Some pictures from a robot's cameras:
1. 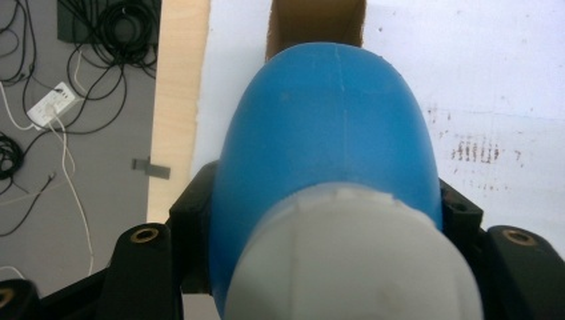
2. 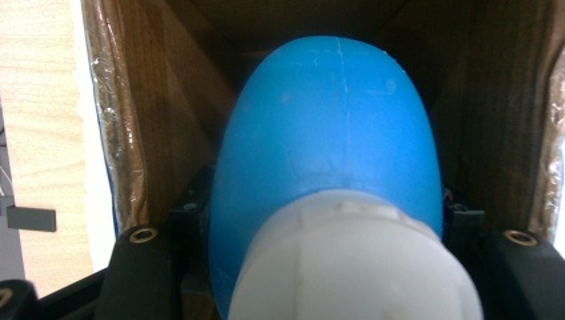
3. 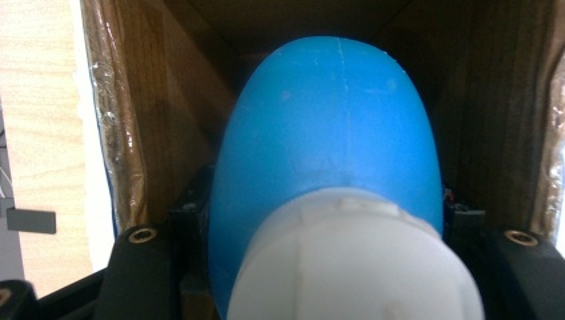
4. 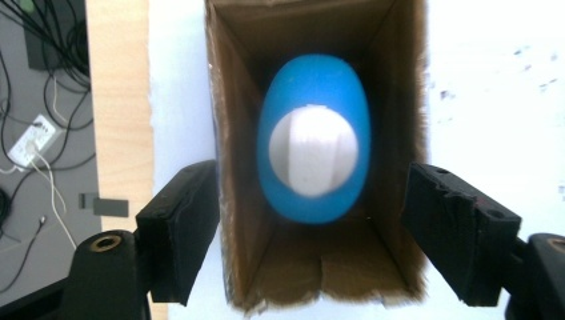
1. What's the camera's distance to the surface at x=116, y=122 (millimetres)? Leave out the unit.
341
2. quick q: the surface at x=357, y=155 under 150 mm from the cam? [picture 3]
yes
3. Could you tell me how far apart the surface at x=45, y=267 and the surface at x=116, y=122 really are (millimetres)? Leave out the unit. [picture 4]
1129
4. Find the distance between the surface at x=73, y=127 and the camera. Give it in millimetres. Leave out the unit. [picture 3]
250
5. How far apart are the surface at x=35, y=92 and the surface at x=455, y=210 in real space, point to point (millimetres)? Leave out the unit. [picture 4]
1401
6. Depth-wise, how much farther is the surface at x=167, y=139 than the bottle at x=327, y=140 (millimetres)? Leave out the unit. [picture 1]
426
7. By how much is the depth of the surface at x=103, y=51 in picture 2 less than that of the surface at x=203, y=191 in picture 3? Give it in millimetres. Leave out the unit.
20
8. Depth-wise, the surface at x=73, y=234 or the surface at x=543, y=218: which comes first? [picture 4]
surface at x=543, y=218
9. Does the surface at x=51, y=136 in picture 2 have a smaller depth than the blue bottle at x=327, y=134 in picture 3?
no
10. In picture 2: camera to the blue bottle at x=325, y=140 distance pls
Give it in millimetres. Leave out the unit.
69
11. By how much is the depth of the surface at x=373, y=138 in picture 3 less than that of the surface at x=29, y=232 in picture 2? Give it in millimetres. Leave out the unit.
196
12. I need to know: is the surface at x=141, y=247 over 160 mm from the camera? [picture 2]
no
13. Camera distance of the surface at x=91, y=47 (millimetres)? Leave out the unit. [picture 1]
1159
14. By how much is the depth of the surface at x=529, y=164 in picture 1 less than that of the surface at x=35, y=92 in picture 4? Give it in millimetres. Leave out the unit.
608
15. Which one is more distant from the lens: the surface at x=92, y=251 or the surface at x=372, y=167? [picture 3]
surface at x=92, y=251
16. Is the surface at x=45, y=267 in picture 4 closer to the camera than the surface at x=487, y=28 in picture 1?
no
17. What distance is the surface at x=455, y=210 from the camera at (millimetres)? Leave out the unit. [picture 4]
74
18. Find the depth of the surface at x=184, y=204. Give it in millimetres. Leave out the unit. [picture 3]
79
